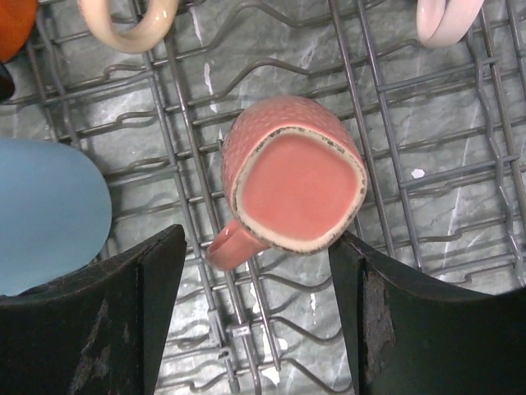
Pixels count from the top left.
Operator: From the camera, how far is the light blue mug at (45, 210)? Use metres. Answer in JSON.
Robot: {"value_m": 0.150}
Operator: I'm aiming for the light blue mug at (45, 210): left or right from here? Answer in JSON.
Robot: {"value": "left"}
